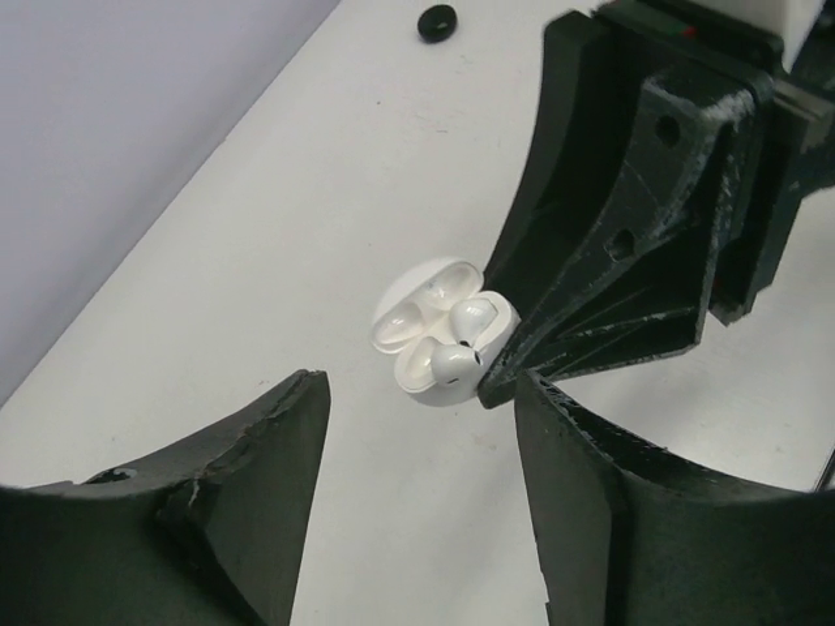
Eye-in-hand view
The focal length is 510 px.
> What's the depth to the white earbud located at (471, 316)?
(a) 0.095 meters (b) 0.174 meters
b
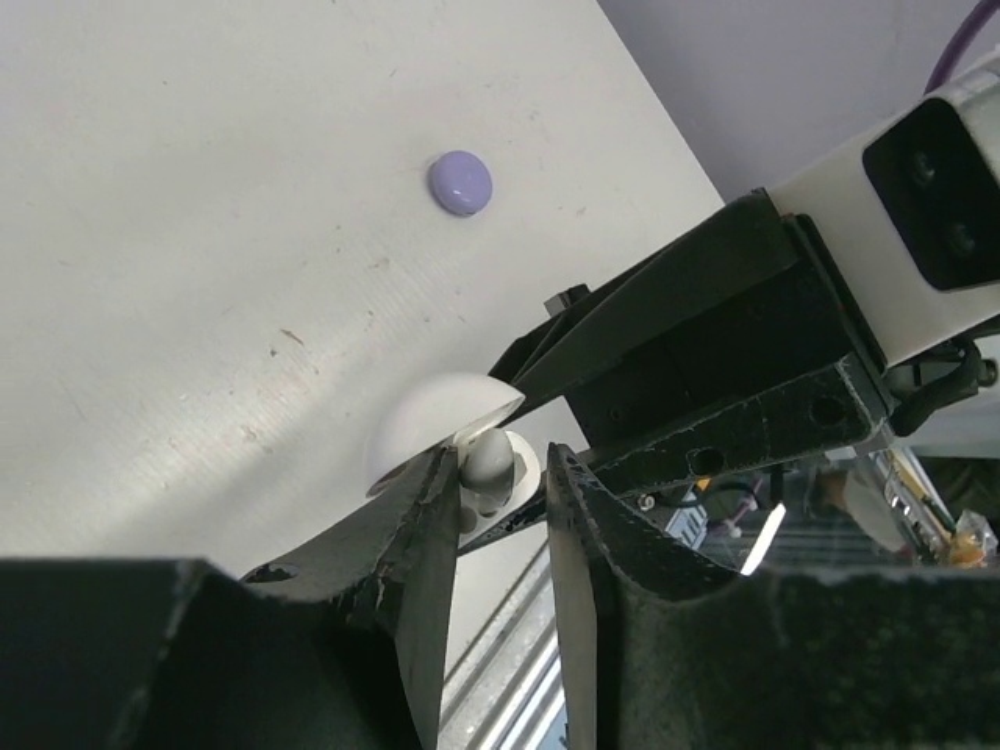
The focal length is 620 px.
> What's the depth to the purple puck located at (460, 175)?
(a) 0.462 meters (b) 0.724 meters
a
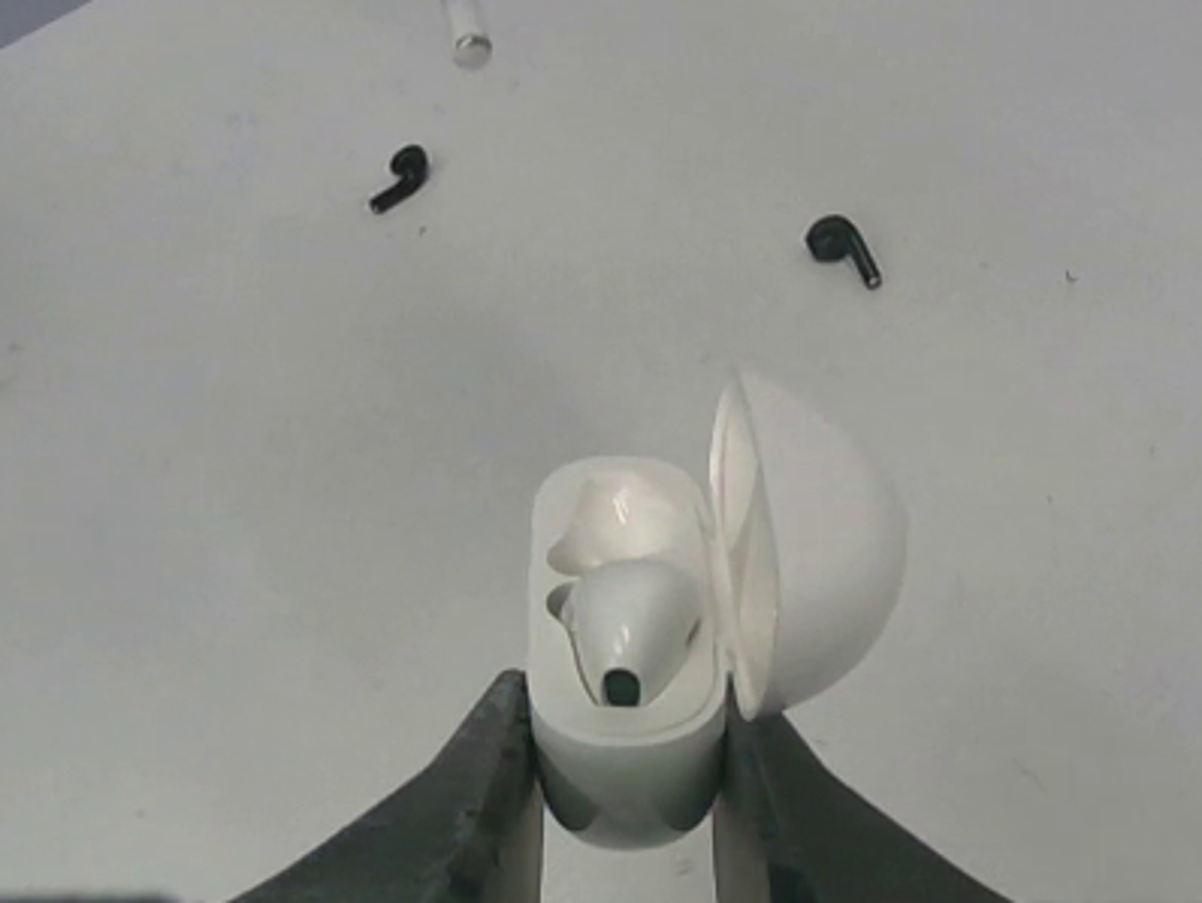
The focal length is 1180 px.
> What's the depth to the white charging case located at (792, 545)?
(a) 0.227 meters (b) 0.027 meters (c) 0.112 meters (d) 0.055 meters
c
